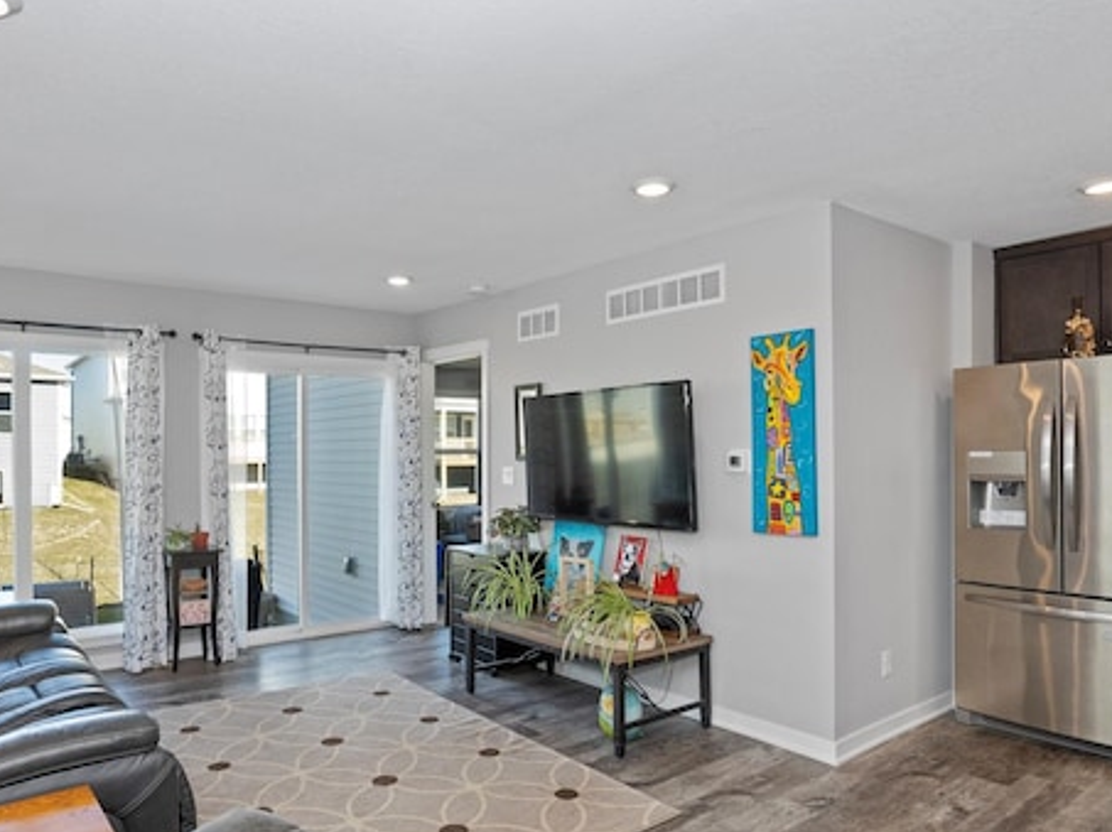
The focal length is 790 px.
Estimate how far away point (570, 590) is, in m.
4.523
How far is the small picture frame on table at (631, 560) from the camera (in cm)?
452.0
